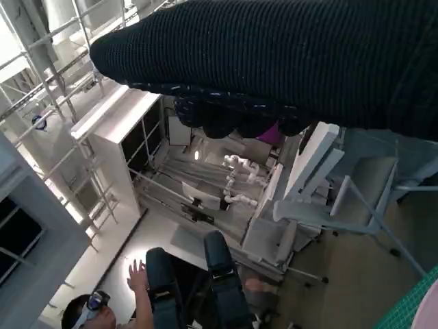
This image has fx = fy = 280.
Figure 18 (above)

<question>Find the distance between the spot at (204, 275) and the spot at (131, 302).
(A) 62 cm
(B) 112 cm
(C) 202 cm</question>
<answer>B</answer>
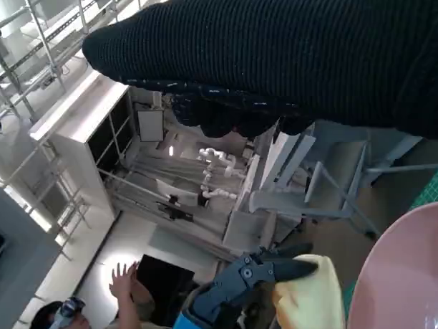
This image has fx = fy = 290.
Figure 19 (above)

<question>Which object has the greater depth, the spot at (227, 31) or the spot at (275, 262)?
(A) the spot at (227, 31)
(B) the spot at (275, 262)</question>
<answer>B</answer>
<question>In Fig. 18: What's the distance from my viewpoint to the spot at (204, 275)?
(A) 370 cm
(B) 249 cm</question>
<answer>A</answer>
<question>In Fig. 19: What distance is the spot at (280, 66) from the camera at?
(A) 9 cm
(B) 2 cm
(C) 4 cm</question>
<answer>A</answer>
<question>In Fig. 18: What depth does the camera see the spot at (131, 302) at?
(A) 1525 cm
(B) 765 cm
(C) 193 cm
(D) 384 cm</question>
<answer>D</answer>
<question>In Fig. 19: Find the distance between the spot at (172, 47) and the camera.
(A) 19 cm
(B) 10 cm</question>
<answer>B</answer>
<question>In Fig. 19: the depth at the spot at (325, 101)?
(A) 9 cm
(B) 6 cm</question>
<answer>A</answer>
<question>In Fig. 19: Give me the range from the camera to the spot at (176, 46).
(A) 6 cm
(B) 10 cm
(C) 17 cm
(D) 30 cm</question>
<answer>B</answer>
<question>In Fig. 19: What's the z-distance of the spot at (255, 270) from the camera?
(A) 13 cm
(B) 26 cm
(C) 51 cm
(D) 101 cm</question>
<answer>B</answer>
